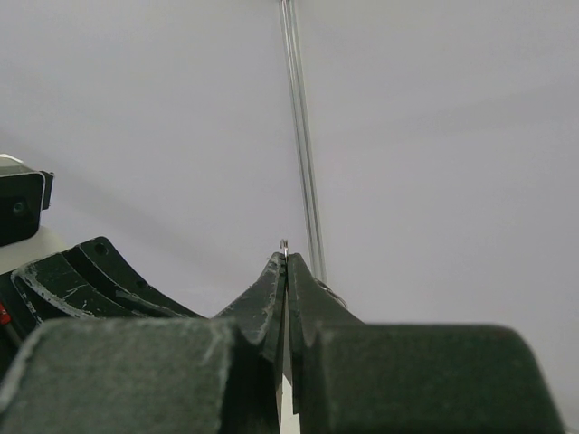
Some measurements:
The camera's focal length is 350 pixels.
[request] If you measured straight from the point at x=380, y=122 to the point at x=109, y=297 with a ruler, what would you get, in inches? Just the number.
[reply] 28.2
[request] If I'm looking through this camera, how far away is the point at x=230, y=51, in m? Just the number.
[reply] 0.820
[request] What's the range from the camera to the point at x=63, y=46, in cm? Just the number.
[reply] 61.9
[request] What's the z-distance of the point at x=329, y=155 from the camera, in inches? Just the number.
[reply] 36.0
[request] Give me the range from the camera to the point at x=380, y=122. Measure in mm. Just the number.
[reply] 782
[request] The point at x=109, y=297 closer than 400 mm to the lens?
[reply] yep
